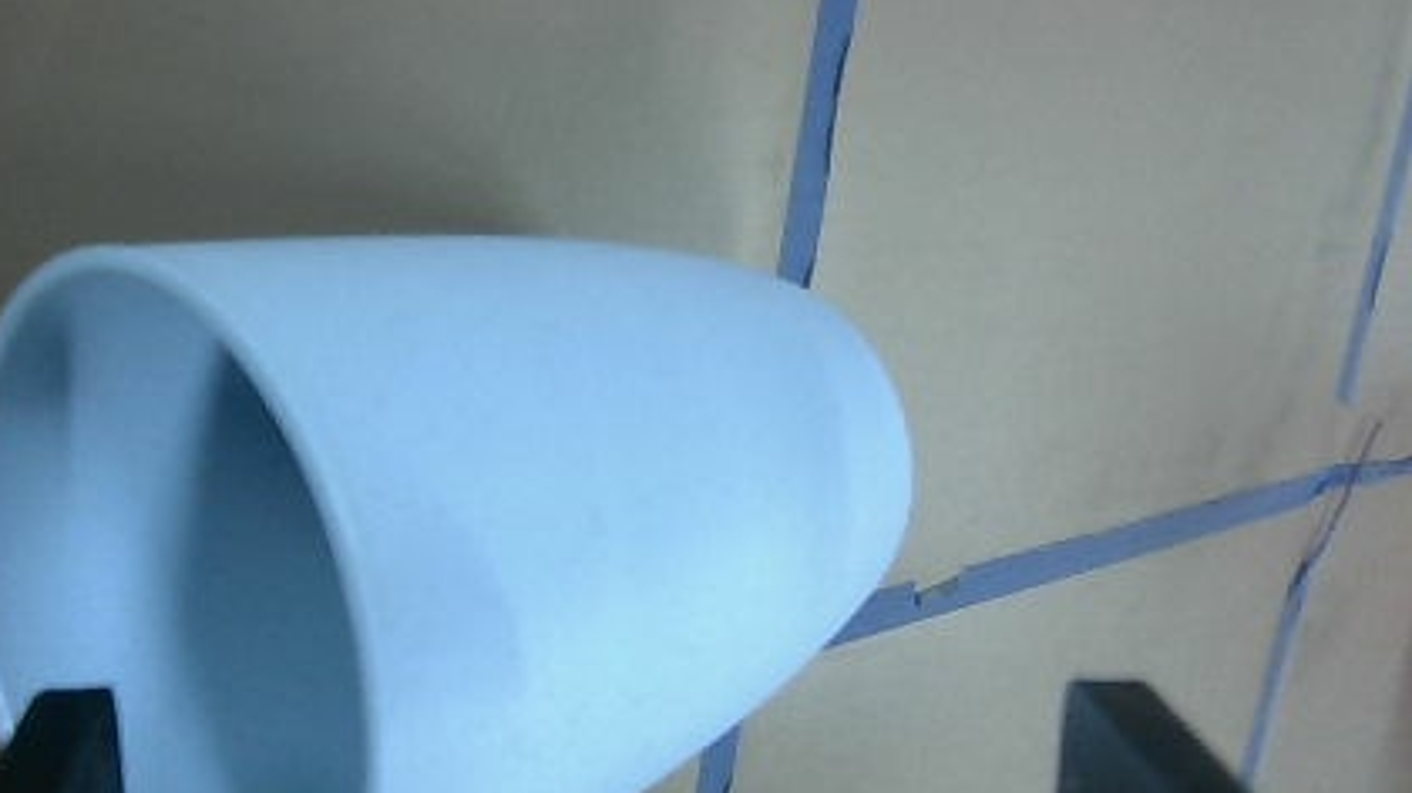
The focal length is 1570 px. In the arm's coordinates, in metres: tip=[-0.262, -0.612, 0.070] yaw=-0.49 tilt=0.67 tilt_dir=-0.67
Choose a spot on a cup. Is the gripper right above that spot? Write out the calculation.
Cup: at (516, 549)
Going straight down, the gripper lands at: (588, 718)
Error right in the image ~ -0.009 m
Error up in the image ~ 0.023 m
Image right, in the arm's axes = (cos(yaw), sin(yaw)) = (cos(-0.49), sin(-0.49)) = (0.882, -0.471)
Image up, in the arm's axes = (-sin(yaw), cos(yaw)) = (0.471, 0.882)
Move = error right * image right + error up * image up = -0.009 * (0.882, -0.471) + 0.023 * (0.471, 0.882) = (0.003, 0.025) m
Goal = tip + move = (-0.262, -0.612) + (0.003, 0.025) = (-0.259, -0.587) m
Length of the move = sqrt(0.003**2 + 0.025**2) = 0.025 m
Lined up (within 0.02 m)? 0.025 >= 0.02, so no
